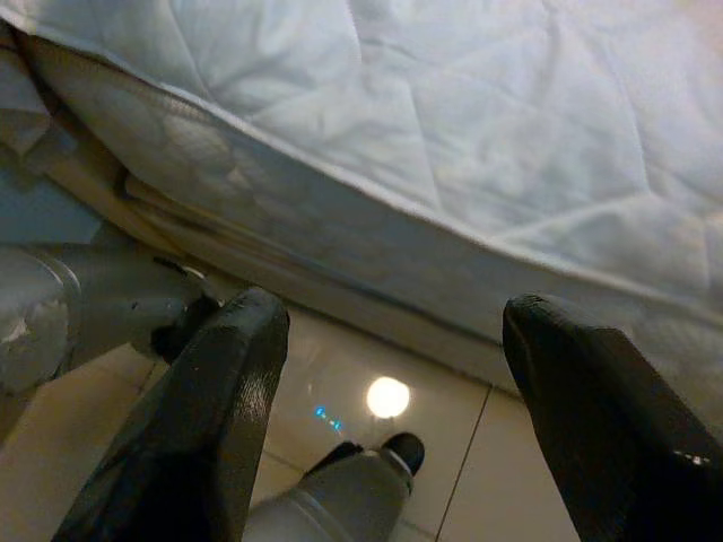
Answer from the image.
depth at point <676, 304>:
297mm
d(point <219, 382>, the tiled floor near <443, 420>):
735mm
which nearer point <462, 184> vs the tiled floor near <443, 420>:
point <462, 184>
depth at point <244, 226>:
511mm
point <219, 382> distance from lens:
66mm
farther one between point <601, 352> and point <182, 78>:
point <182, 78>
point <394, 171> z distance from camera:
295mm
